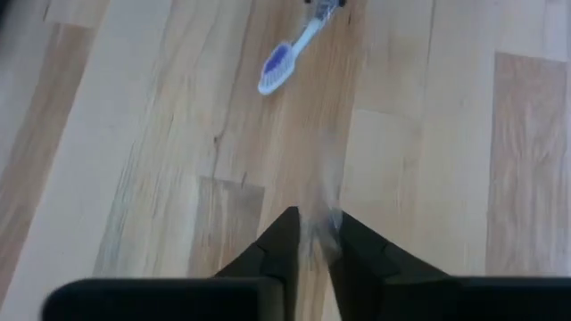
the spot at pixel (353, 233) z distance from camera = 8.1 cm
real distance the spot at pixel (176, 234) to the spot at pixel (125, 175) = 4.8 cm
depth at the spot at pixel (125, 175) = 17.3 cm
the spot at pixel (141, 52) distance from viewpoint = 18.9 cm
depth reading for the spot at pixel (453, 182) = 17.2 cm
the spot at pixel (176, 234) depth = 16.6 cm
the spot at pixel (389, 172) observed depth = 17.3 cm
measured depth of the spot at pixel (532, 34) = 19.0 cm
